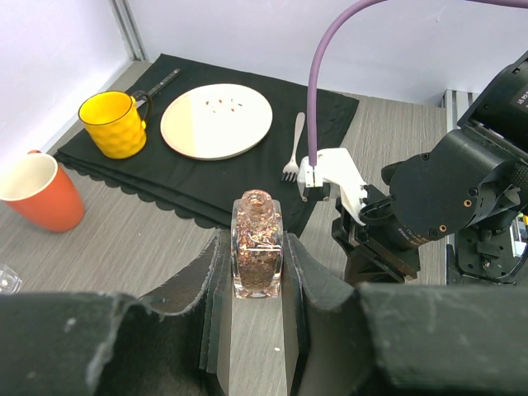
> To land on the glitter polish bottle at [257, 216], should the plate at [217, 121] move up or down on screen?
(A) down (B) up
(A)
> Is the glitter polish bottle at [257, 216] a place that the plate at [217, 121] reaches by moving closer to the camera or farther from the camera?
(A) farther (B) closer
(B)
> If the fork at [290, 171] marks the destination, how far should the plate at [217, 121] travel left/right, up/down and forward/back as the camera sees it?
(A) left: 13.2 centimetres, down: 10.1 centimetres, back: 7.8 centimetres (B) right: 13.2 centimetres, up: 10.1 centimetres, back: 7.8 centimetres (C) left: 13.2 centimetres, up: 10.1 centimetres, back: 7.8 centimetres (D) right: 13.2 centimetres, down: 10.1 centimetres, back: 7.8 centimetres
(D)
> Would the robot find the glitter polish bottle at [257, 216] too wide for its fingers, which open to 3.7 centimetres?
(A) Yes (B) No
(B)
